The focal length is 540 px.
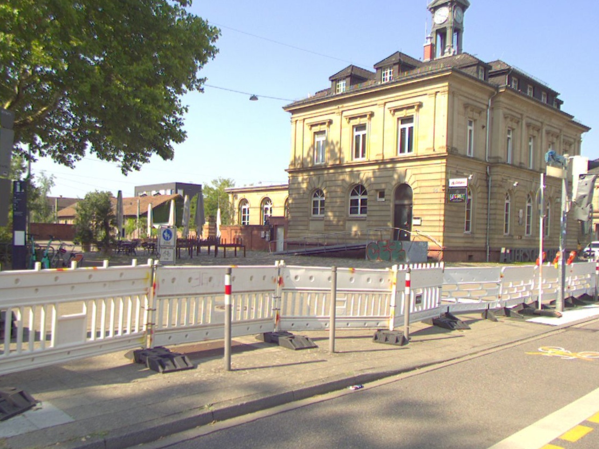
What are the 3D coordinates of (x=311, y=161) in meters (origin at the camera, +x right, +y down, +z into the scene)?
(0.75, -4.21, 37.86)

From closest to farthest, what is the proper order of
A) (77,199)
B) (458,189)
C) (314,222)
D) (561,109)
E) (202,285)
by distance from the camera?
(202,285), (458,189), (314,222), (561,109), (77,199)

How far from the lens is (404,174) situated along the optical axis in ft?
107

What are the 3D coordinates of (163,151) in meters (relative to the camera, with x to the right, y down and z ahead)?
(-5.12, -2.64, 19.67)

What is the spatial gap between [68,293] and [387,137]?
30.3 meters

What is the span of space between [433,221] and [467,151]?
4.66 m

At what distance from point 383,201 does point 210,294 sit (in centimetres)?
2767

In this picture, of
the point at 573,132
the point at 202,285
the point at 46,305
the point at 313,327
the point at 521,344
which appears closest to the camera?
the point at 46,305

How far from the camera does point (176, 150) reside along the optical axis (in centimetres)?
2030

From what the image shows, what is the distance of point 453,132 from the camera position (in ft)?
103

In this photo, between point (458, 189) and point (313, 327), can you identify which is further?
point (458, 189)

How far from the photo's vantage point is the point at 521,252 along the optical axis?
35398 millimetres

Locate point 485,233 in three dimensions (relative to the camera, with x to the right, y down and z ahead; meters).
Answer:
(11.07, 0.56, 34.12)

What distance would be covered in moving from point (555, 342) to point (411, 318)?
2.12m

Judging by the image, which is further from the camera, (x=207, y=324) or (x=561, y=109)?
(x=561, y=109)

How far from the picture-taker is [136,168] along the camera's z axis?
107 ft

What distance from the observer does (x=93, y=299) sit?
5.19 meters

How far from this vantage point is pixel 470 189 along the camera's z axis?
110ft

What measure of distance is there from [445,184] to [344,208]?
6.98 m

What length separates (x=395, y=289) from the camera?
28.7 ft

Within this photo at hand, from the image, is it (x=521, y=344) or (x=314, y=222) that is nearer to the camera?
(x=521, y=344)

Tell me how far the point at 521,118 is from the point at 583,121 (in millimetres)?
10835

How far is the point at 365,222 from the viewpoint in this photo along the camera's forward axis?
34598 millimetres
